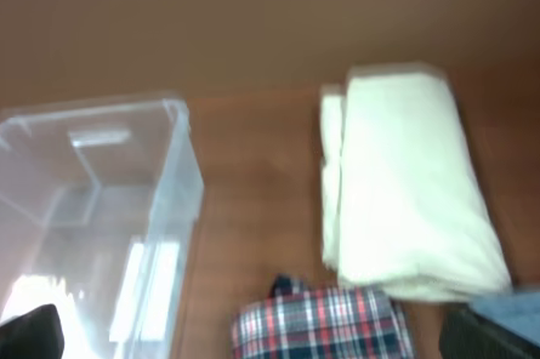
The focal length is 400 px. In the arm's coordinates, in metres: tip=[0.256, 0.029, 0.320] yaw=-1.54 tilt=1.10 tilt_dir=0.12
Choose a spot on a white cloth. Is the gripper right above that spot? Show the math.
White cloth: pixel (411, 243)
Where the gripper would land: below the picture
Error right in the picture ~ 0.109 m
Error up in the picture ~ 0.174 m
Picture right, in the arm's axes = (cos(yaw), sin(yaw)) = (cos(-1.54), sin(-1.54)) = (0.031, -1.000)
Picture up, in the arm's axes = (-sin(yaw), cos(yaw)) = (1.000, 0.031)
Move = error right * picture right + error up * picture up = 0.109 * (0.031, -1.000) + 0.174 * (1.000, 0.031) = (0.177, -0.104) m
Goal = tip + move = (0.256, 0.029) + (0.177, -0.104) = (0.433, -0.075) m
Length of the move = sqrt(0.177**2 + (-0.104)**2) = 0.205 m
Lined up (within 0.02 m)? 0.205 >= 0.02, so no
